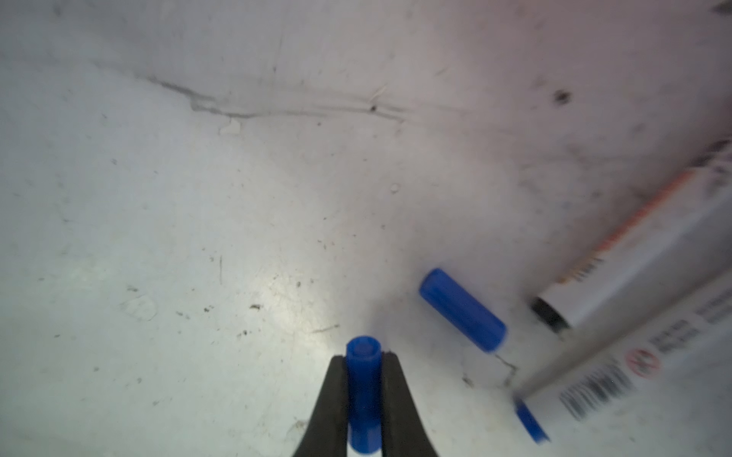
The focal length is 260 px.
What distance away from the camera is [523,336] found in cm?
11.0

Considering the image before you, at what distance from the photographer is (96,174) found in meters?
0.120

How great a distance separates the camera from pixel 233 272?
11.8 cm

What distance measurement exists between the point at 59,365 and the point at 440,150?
0.210m

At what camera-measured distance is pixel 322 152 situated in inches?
4.34

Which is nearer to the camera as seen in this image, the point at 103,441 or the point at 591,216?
the point at 591,216

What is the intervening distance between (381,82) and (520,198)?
73mm

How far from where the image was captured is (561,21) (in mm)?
99

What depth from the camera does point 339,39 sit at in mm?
106

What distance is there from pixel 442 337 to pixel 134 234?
14.9 cm

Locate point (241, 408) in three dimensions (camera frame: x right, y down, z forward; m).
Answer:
(-0.058, 0.085, 0.124)

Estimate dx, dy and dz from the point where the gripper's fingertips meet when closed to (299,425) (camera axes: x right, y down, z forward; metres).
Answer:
(-0.029, 0.041, 0.028)

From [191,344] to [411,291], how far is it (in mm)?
107

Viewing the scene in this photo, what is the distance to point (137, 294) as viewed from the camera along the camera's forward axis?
123 millimetres

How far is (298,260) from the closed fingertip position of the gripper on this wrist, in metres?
0.049

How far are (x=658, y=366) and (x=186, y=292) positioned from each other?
0.634ft

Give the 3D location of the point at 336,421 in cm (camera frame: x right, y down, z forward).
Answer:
(-0.6, 4.7, 6.4)

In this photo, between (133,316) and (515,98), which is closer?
(515,98)

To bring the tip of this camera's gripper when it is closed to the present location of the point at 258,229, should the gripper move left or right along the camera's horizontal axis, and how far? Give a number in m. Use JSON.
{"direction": "left", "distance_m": 0.045}

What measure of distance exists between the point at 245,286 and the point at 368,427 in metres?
0.074

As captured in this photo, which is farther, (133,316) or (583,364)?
(133,316)

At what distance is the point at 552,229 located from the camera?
10.5 cm

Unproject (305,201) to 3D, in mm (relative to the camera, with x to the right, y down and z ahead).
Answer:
(-25, -8, 113)

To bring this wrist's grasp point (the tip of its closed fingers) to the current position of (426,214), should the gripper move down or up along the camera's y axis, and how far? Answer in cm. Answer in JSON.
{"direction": "up", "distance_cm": 5.3}

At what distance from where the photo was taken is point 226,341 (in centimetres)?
12.1
